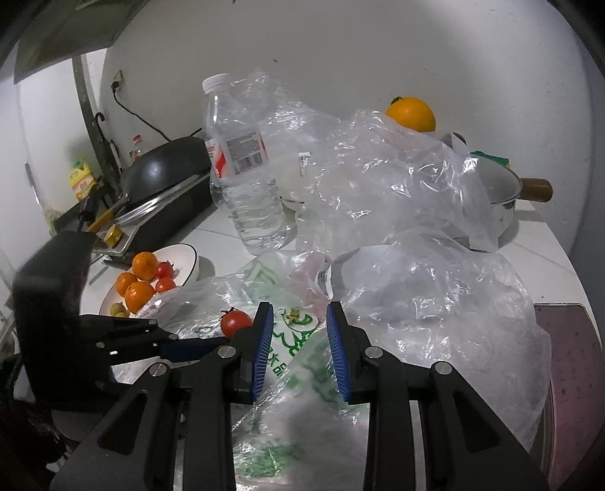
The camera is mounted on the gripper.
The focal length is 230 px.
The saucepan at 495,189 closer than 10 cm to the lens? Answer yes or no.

No.

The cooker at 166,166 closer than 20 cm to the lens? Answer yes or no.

No.

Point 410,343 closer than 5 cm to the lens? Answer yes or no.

No.

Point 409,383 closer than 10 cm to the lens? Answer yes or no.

Yes.

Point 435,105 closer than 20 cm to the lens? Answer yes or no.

No.

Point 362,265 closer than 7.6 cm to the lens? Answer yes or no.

No.

